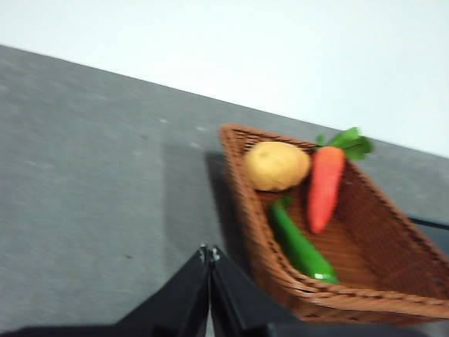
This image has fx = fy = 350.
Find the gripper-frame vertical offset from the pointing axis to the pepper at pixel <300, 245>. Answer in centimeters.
9.0 centimeters down
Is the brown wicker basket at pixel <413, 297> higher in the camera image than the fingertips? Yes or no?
no
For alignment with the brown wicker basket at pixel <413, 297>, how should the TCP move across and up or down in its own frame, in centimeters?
15.1 centimeters to the right, 9.8 centimeters down
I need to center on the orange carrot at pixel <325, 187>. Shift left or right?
right
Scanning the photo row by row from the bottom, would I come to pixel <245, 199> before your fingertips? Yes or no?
no
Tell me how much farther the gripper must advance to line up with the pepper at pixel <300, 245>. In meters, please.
~0.166 meters
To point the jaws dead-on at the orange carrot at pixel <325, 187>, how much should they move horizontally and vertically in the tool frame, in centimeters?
14.1 centimeters to the right, 7.8 centimeters down
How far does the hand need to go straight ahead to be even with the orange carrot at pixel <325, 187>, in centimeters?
~28.5 centimeters
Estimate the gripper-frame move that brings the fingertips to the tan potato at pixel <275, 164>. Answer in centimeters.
7.9 centimeters to the right, 5.1 centimeters down, 28.8 centimeters forward
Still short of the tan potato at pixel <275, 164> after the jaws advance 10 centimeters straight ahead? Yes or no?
yes
